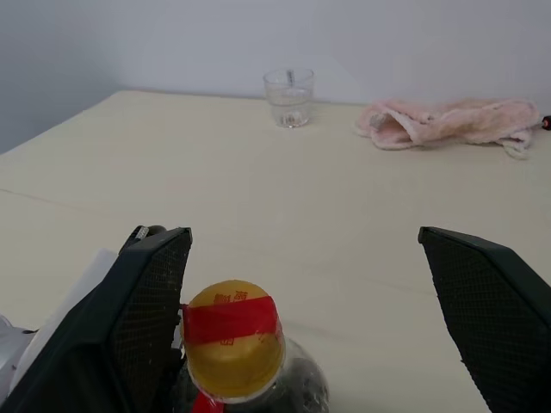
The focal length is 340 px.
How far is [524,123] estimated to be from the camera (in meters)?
0.45

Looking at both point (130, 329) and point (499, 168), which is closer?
point (130, 329)

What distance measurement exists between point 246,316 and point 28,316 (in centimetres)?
33.0

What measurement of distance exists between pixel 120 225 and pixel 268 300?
363 millimetres

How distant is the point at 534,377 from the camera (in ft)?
0.20

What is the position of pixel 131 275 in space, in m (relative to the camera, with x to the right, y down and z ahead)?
(-0.028, 0.013, 0.068)

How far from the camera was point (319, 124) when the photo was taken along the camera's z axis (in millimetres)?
566

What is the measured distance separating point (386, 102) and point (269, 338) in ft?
1.73

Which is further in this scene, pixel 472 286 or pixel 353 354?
pixel 353 354

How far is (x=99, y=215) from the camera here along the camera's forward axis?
43.8cm

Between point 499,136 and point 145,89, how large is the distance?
0.70 meters

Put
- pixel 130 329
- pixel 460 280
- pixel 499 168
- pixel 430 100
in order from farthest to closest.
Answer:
pixel 430 100, pixel 499 168, pixel 460 280, pixel 130 329

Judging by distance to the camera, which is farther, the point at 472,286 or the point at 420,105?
the point at 420,105

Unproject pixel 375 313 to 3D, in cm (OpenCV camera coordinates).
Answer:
(8.7, 8.8, 28.7)

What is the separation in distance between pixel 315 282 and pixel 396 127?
285 millimetres

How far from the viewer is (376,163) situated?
0.47 metres

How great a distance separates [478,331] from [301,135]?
0.49 m

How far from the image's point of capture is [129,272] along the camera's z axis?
2.71 inches

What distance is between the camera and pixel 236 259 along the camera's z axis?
0.35 meters

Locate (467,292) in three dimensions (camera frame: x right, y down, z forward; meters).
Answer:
(0.046, 0.020, 0.080)

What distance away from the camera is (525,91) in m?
0.49

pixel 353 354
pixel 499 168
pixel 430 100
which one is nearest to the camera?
pixel 353 354

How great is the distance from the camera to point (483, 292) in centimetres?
7.4
